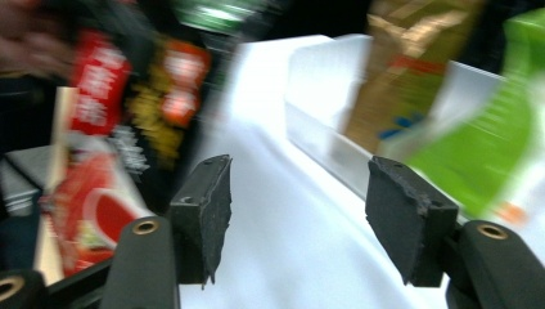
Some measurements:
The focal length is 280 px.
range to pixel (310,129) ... 0.264 metres.
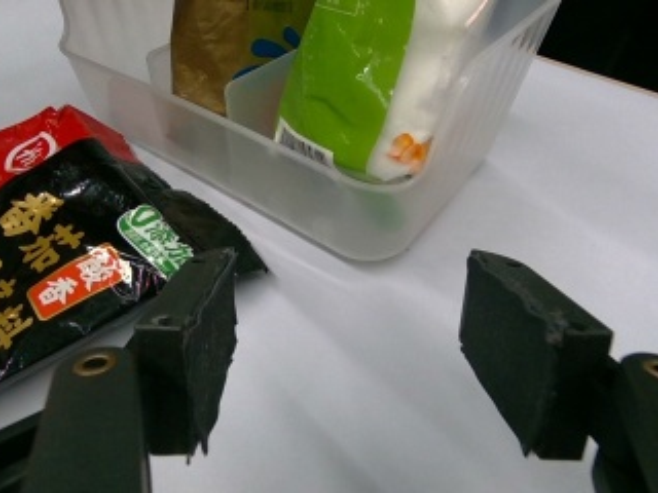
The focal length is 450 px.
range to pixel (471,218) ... 0.223 metres.
